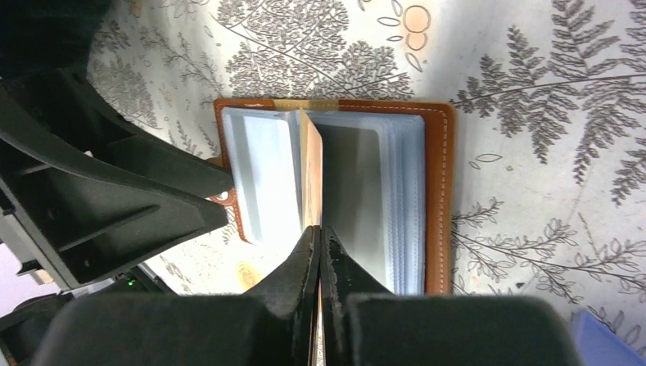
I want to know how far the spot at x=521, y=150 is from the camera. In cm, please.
Roughly 12.9 cm from the viewpoint.
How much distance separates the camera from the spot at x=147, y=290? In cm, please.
Roughly 44.4 cm from the viewpoint.
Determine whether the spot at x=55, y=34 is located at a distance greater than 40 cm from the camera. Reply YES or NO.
NO
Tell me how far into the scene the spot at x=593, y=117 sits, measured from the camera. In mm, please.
Estimated at 112 mm.
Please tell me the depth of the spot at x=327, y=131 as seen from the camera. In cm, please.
Around 17.7 cm.
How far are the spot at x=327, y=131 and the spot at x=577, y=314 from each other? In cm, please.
Close to 12.9 cm.
